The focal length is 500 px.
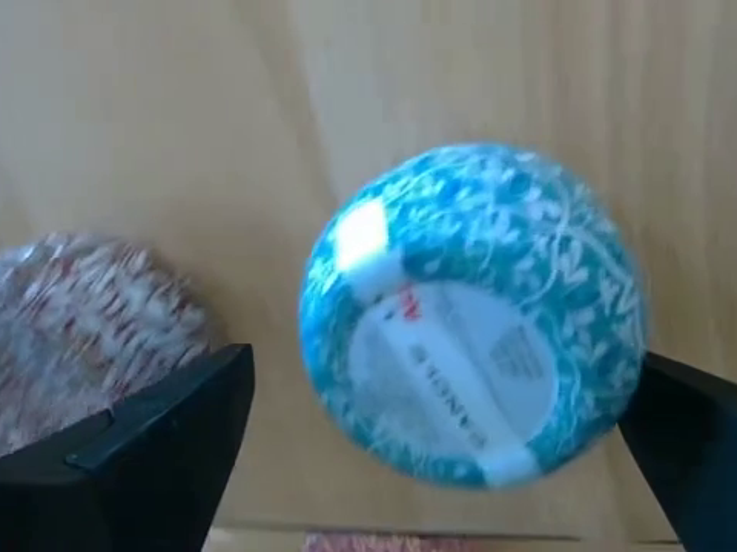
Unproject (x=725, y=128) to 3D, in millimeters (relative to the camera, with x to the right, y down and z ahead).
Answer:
(66, -28, 88)

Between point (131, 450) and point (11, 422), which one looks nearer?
point (131, 450)

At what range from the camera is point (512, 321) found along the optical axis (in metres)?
0.07

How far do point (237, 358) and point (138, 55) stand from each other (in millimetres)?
70

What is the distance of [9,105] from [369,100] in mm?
93

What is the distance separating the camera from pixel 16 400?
0.11m

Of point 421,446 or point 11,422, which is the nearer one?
point 421,446

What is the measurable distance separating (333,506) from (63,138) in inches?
4.97

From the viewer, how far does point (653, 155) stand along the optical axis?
3.60 inches

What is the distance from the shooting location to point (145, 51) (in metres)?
0.11

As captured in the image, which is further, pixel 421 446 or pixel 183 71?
pixel 183 71

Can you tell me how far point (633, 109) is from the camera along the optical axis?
0.09 meters

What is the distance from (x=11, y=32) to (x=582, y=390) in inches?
5.66

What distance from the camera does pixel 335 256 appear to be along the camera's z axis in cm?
7.7

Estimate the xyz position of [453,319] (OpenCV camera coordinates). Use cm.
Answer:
(1.2, 0.6, 7.1)

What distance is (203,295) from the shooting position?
5.22 inches

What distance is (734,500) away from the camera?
7.0 centimetres

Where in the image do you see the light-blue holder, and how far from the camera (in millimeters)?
[475, 313], 70 millimeters
